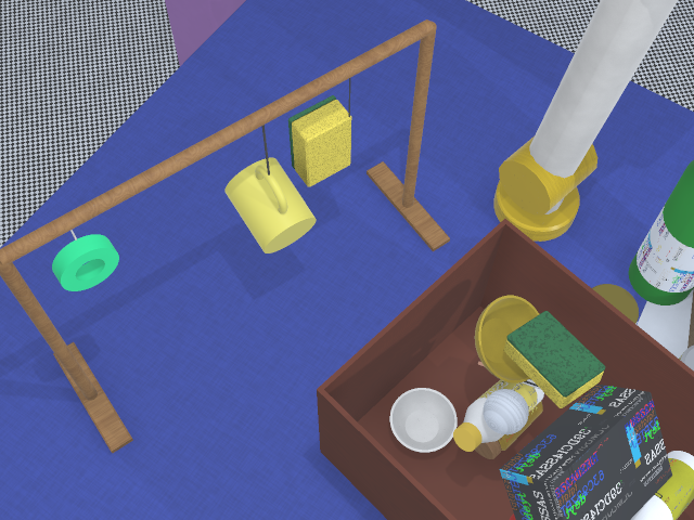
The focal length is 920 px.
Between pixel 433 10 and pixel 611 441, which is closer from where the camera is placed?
pixel 611 441

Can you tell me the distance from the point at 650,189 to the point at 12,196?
5.369 ft

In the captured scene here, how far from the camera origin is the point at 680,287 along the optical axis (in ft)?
3.954

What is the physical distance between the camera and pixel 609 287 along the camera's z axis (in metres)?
1.140

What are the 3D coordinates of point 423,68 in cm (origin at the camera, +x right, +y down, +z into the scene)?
(8.7, -21.8, 104.9)

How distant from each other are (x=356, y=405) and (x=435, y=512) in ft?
0.716

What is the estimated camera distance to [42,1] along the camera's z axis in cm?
266.3

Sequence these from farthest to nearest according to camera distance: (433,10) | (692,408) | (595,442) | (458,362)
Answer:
1. (433,10)
2. (458,362)
3. (692,408)
4. (595,442)

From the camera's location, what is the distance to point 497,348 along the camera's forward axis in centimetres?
106.9

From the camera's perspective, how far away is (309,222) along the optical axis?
1.087 m

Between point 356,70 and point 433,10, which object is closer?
point 356,70

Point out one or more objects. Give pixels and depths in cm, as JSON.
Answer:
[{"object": "sponge", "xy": [320, 141], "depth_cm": 104.2}, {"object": "mug", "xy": [270, 205], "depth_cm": 105.9}, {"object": "ball", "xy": [505, 412], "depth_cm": 98.1}]

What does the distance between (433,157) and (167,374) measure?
501mm

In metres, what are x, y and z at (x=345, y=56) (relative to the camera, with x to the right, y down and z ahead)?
(-0.003, -0.323, 1.461)

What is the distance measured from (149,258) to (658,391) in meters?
0.691

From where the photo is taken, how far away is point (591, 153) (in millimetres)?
1216

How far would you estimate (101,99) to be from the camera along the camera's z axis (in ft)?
8.184

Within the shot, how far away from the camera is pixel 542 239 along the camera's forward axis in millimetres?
1294
